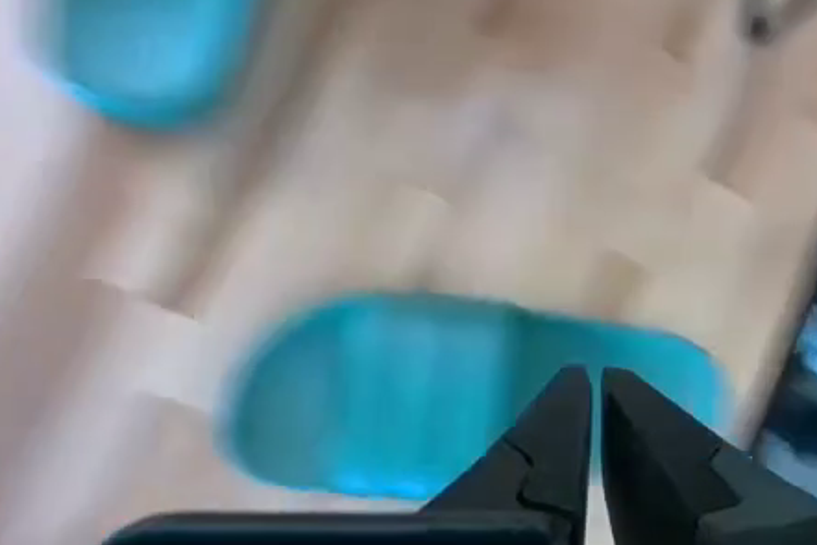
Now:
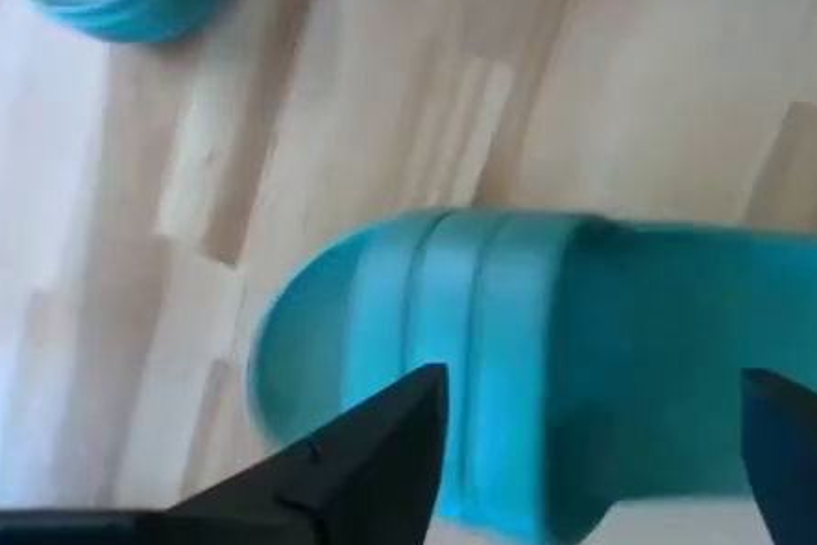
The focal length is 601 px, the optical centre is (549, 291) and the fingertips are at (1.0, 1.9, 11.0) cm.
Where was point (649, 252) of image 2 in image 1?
[536, 330]
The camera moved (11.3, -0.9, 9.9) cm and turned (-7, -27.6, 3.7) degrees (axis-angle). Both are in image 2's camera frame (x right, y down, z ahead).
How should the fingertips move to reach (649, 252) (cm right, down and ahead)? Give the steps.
In image 1: (536, 330)
Lens distortion: small
Without the rotation = (536, 330) rotated by (7, 27.6, -3.7) degrees = (847, 246)
Shift in x = 847 − 649 = 198 px
Pixels from centre = 847 − 549 = 298 px
Depth = (focal length × move right − pixels from centre × move ahead) ÷ shift = (601 × 11.3 − 298 × 9.9) ÷ 198 = (6791.3 − 2950.2) ÷ 198 = 3841.1 ÷ 198 = 19.4 cm
Right of the camera = (x − centre x) × depth ÷ focal length = (649 − 549) × 19.4 ÷ 601 = 3.2 cm
Down from the camera = (y − centre y) × depth ÷ focal length = (252 − 291) × 19.4 ÷ 601 = -1.3 cm
Offset = (right, down, depth) − fingertips = (3.2, -1.3, 19.4) − (1.0, 1.9, 11.0) = (2.2, -3.2, 8.4) cm
Between the fingers? no
